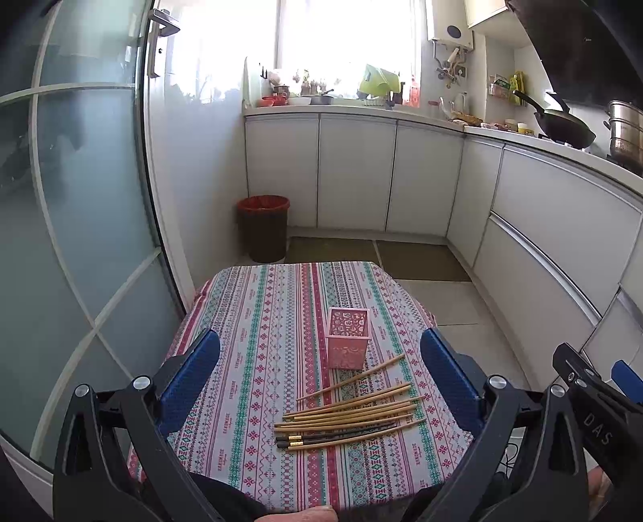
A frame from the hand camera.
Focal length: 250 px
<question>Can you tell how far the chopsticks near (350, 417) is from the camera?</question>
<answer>The photo places the chopsticks near (350, 417) at a depth of 0.360 m.</answer>
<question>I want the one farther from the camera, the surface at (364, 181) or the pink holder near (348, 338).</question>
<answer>Between the surface at (364, 181) and the pink holder near (348, 338), the one lying at greater depth is the surface at (364, 181).</answer>
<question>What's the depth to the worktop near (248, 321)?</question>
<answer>The worktop near (248, 321) is at a depth of 0.555 m.</answer>
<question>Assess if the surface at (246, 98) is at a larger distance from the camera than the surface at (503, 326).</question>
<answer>yes</answer>
